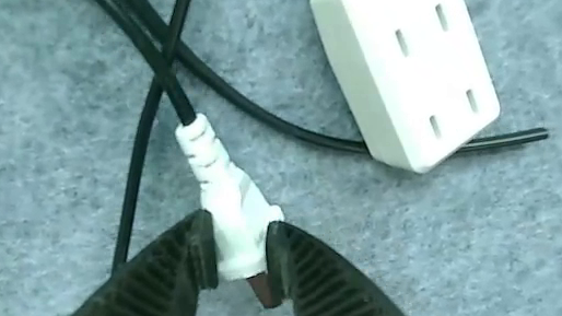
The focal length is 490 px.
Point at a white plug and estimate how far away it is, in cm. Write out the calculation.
Position in the image: (396, 30)
Edge pixels: (334, 72), (469, 17)
Size in pixels = √((469 − 334)² + (72 − 17)²) = 146 px
Real size ≈ 3.3 cm
Distance = focal length × real size ÷ size in pixels = 490 × 3.3 ÷ 146 = 11.1 cm
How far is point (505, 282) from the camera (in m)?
0.16
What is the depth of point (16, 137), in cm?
12.0
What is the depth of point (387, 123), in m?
0.12
